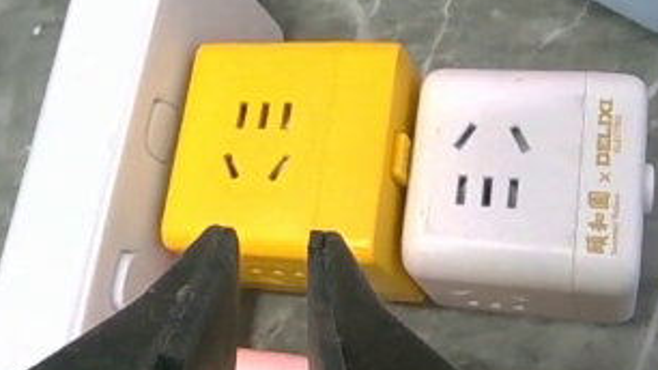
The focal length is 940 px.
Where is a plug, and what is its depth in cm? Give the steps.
Location: (532, 179)
Opposite edges: (412, 178), (650, 202)
Apparent span = sqrt((650 - 412)^2 + (202 - 178)^2) = 239 px
Real span: about 5.5 cm
Distance = focal length * real span / apparent span = 940 * 5.5 / 239 = 21.6 cm
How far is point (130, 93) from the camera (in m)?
0.236
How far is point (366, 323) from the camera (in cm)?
10.2
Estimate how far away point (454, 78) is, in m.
0.232
